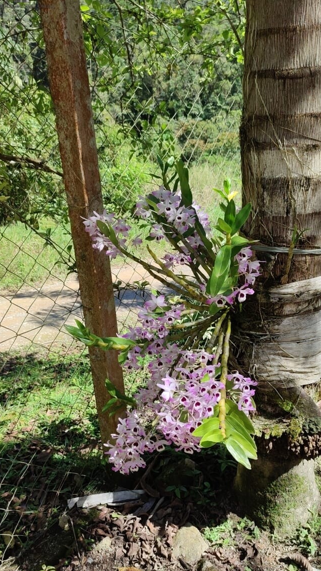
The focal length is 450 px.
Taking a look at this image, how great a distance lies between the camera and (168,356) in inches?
58.1

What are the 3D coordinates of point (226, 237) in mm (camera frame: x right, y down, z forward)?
(195, -141, 1334)

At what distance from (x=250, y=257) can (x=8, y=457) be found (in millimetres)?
1785

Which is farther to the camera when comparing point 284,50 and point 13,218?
point 13,218

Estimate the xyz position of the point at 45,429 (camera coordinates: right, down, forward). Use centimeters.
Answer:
(-69, 86, 269)

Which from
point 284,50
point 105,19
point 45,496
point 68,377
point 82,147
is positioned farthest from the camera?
point 68,377

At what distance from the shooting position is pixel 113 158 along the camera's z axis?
2501mm

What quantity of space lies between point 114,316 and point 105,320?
0.17 feet

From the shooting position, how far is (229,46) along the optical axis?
312 cm

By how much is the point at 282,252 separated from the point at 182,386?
0.57 metres

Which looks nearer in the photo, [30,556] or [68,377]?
[30,556]

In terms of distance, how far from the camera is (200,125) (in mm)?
6242

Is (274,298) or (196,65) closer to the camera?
(274,298)

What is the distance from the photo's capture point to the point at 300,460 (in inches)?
72.0

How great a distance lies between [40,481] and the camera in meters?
2.28

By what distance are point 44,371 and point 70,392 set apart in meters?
0.41

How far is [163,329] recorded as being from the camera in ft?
4.94

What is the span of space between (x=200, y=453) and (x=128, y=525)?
1.61ft

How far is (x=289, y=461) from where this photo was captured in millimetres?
1814

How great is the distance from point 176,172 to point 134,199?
4.46ft

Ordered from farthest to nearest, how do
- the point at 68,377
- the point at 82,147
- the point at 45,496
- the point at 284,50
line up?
the point at 68,377 → the point at 45,496 → the point at 82,147 → the point at 284,50

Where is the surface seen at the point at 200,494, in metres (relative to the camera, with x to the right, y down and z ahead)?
(0.18, 0.97, 2.07)

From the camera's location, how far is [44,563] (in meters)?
1.84
